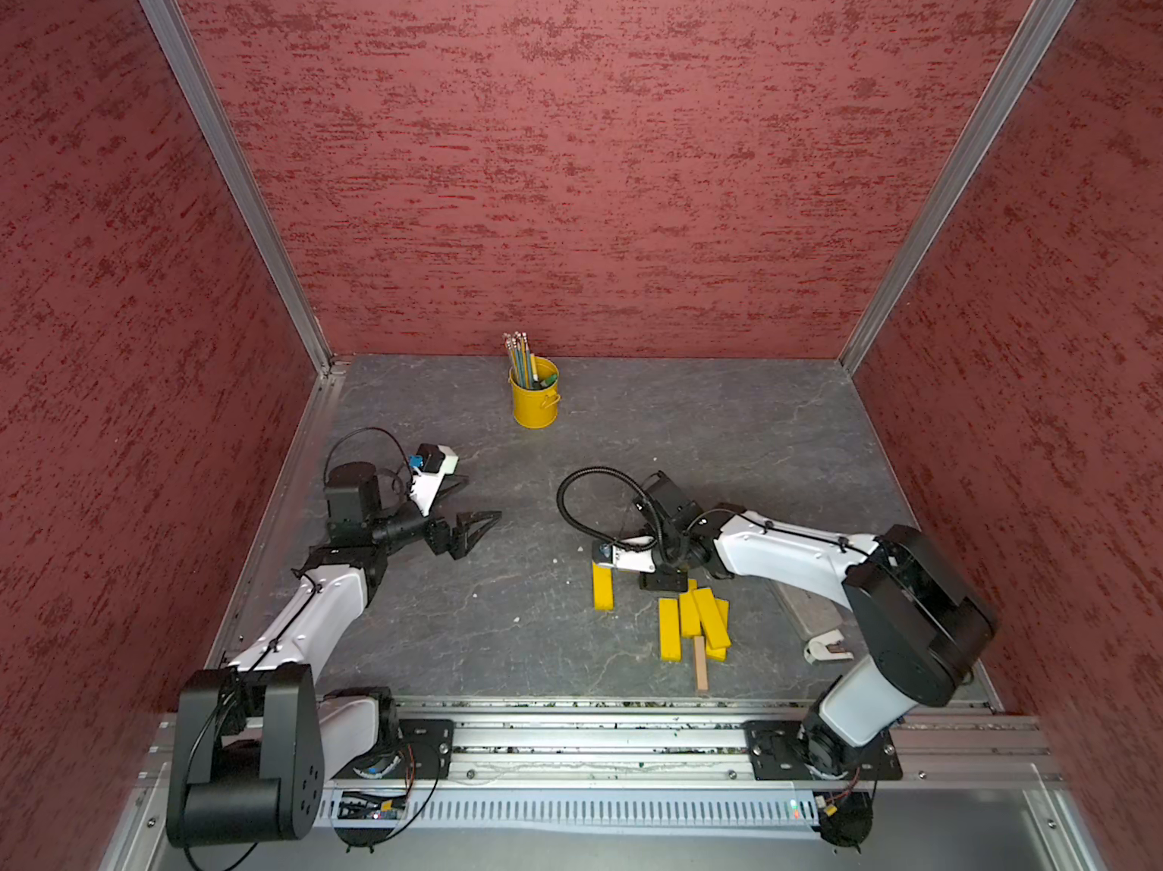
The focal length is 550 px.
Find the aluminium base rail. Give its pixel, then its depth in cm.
(542, 742), 77.4 cm
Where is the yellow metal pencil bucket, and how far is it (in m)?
(534, 405), 1.061 m
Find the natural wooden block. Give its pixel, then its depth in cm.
(700, 650), 82.6 cm
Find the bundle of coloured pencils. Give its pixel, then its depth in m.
(522, 362), 1.040 m
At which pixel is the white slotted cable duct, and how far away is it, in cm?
(491, 806), 71.7 cm
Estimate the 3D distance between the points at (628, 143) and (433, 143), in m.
0.316
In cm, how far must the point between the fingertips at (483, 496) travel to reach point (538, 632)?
23.4
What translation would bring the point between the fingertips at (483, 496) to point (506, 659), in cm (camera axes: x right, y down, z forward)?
3.4, 24.7, 0.6
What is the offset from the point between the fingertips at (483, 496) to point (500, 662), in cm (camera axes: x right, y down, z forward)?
2.5, 25.1, 0.4
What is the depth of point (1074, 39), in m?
0.729
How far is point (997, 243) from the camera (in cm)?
85.8
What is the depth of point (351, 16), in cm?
75.8
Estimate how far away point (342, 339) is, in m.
1.233
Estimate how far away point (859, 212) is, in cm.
99.1
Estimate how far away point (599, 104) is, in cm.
84.1
